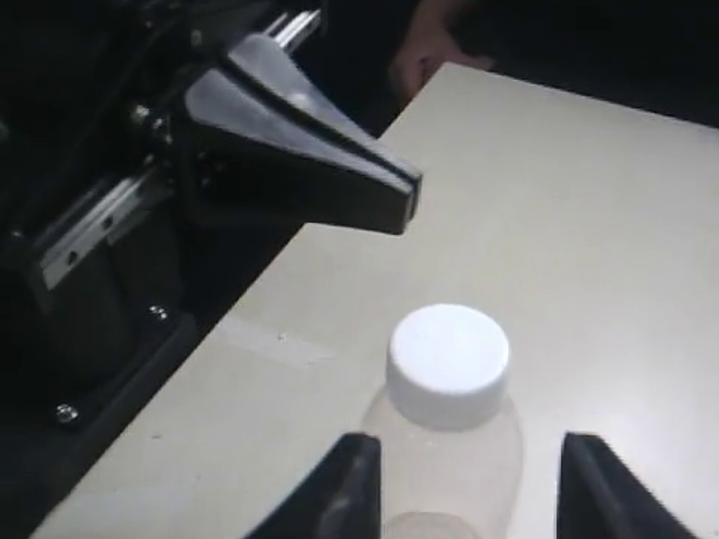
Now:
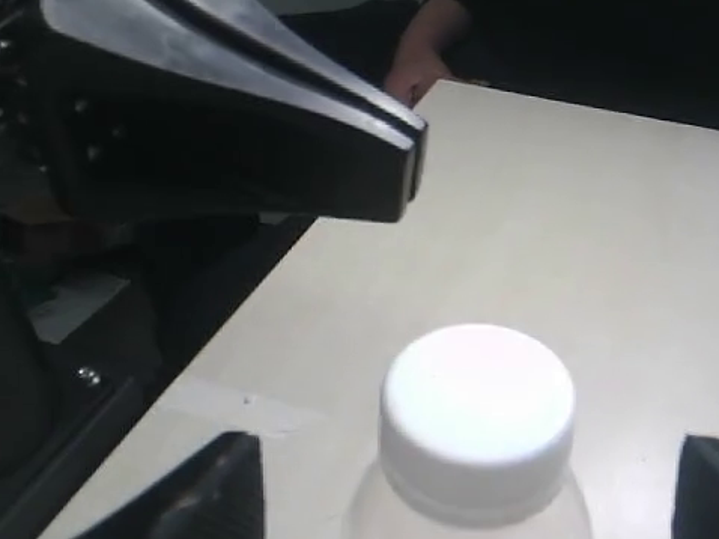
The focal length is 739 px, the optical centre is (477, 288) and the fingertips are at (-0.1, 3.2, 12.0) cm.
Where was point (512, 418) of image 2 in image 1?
[470, 366]
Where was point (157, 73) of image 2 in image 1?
[256, 141]
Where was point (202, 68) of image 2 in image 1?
[281, 139]
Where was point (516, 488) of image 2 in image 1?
[470, 408]
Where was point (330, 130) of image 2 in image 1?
[360, 180]
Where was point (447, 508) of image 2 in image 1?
[427, 419]
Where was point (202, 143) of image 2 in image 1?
[277, 179]
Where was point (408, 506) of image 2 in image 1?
[404, 417]
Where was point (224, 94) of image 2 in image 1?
[296, 156]
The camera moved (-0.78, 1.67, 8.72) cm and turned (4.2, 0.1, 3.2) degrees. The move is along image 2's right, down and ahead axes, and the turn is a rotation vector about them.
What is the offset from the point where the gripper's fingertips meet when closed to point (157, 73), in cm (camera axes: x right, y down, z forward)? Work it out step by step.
In image 1: (256, 141)
Lens distortion: small
Corrected for the turn = (256, 141) rotated by (-4.2, -0.1, -3.2) degrees = (251, 209)
Shift in y = 209 - 73 = 136 px
Pixels from centre = 209 - 288 = -79 px
Depth = (focal length * move down - pixels from centre * move ahead) / shift = (739 * 1.67 - (-79) * 8.72) / 136 = (1234.13 - (-688.88)) / 136 = 1923.01 / 136 = 14.1 cm
Right of the camera = (x - centre x) * depth / focal length = (157 - 477) * 14.1 / 739 = -6.1 cm
Down from the camera = (y - centre y) * depth / focal length = (73 - 288) * 14.1 / 739 = -4.1 cm
From the fingertips = (right, down, depth) - fingertips = (-6.1, -4.1, 14.1) - (-0.1, 3.2, 12.0) = (-6.0, -7.3, 2.1) cm
Would the fingertips close on that exact spot? no
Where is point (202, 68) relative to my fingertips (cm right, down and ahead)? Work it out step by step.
In image 1: (281, 139)
Lens distortion: small
Corrected for the turn = (281, 139) rotated by (-4.2, -0.1, -3.2) degrees = (275, 206)
Shift in y = 206 - 68 = 138 px
Pixels from centre = 206 - 288 = -82 px
Depth = (focal length * move down - pixels from centre * move ahead) / shift = (739 * 1.67 - (-82) * 8.72) / 138 = (1234.13 - (-715.04)) / 138 = 1949.17 / 138 = 14.1 cm
Right of the camera = (x - centre x) * depth / focal length = (202 - 477) * 14.1 / 739 = -5.2 cm
Down from the camera = (y - centre y) * depth / focal length = (68 - 288) * 14.1 / 739 = -4.2 cm
From the fingertips = (right, down, depth) - fingertips = (-5.2, -4.2, 14.1) - (-0.1, 3.2, 12.0) = (-5.1, -7.4, 2.1) cm
Would the fingertips close on that exact spot? no
